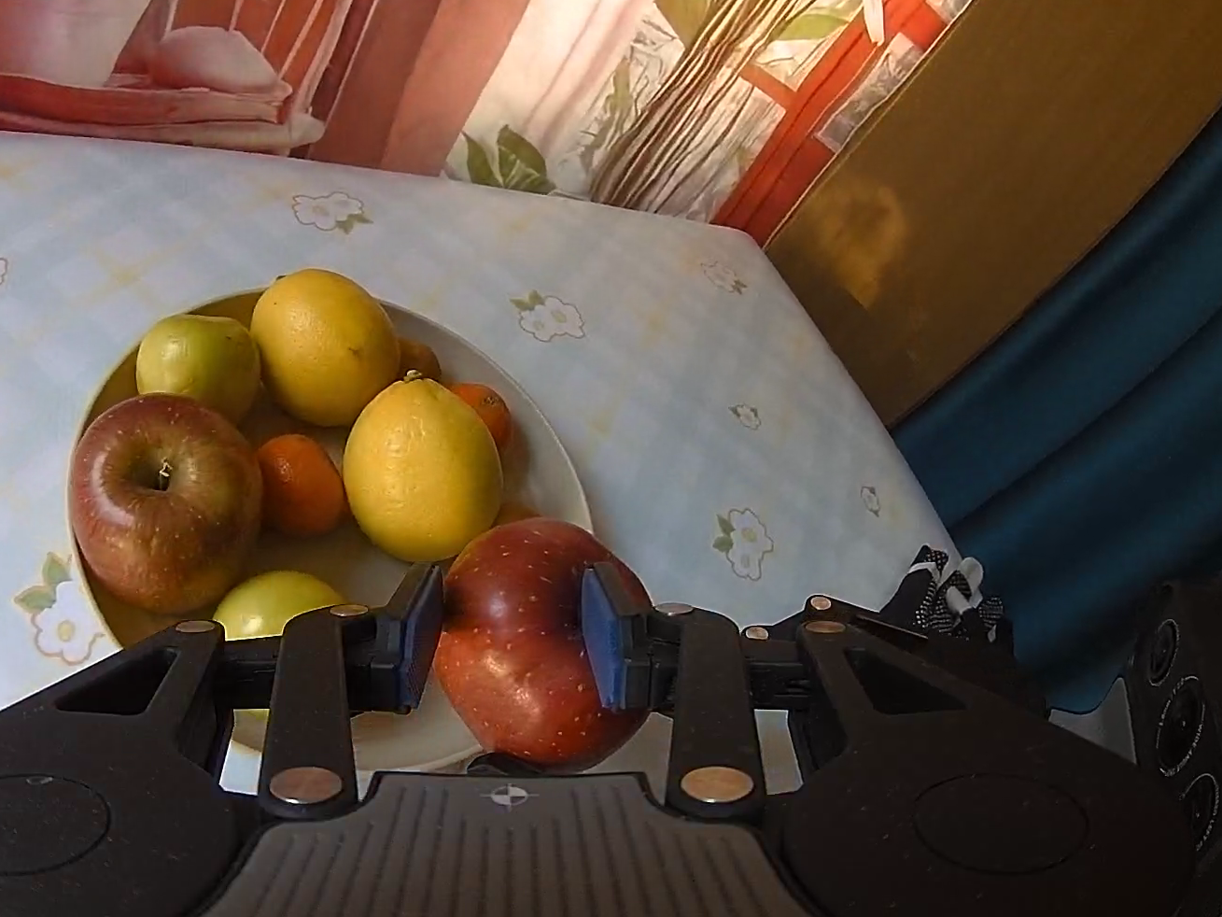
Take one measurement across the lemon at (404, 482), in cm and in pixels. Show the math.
Real size ≈ 5.0 cm
Opposite edges: (356, 521), (482, 422)
Size in pixels = √((482 - 356)² + (521 - 422)²) = 160 px
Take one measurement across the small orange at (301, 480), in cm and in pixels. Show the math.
Real size ≈ 3.2 cm
Opposite edges: (296, 433), (307, 536)
Size in pixels = √((307 - 296)² + (536 - 433)²) = 104 px
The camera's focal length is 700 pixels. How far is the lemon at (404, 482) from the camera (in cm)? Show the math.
Distance = focal length × real size / size in pixels = 700 × 5.0 / 160 = 21.9 cm
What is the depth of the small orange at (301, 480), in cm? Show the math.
Distance = focal length × real size / size in pixels = 700 × 3.2 / 104 = 21.5 cm
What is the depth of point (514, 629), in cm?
13.5
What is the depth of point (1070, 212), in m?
0.528
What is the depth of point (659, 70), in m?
0.479
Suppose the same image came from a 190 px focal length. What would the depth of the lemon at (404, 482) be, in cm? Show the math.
Distance = focal length × real size / size in pixels = 190 × 5.0 / 160 = 5.9 cm
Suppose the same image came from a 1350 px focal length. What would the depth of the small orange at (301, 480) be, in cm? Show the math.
Distance = focal length × real size / size in pixels = 1350 × 3.2 / 104 = 41.5 cm
